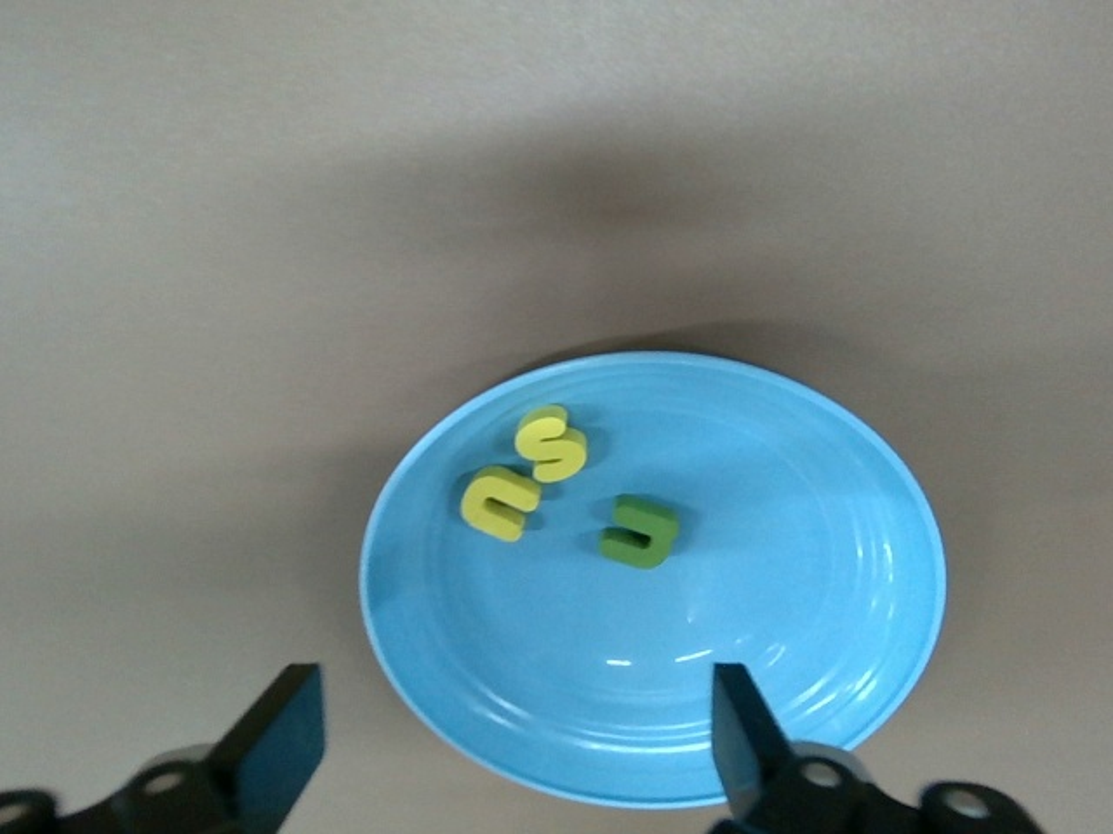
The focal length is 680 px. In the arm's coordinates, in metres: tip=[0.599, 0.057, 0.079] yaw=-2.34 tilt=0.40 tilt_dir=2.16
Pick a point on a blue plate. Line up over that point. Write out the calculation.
Blue plate: pixel (781, 600)
Going straight down, the gripper lands at: (550, 501)
Offset right in the image ≈ 0.084 m
Offset up in the image ≈ -0.040 m
Image right, in the arm's axes = (cos(yaw), sin(yaw)) = (cos(-2.34), sin(-2.34)) = (-0.696, -0.718)
Image up, in the arm's axes = (-sin(yaw), cos(yaw)) = (0.718, -0.696)
Move = offset right × image right + offset up × image up = 0.084 × (-0.696, -0.718) + (-0.040) × (0.718, -0.696) = (-0.087, -0.032) m
New position = tip + move = (0.599, 0.057) + (-0.087, -0.032) = (0.512, 0.025) m
Length of the move = √((-0.087)² + (-0.032)²) = 0.093 m
Lined up before the move (within 0.02 m)? 0.093 ≥ 0.02, so no
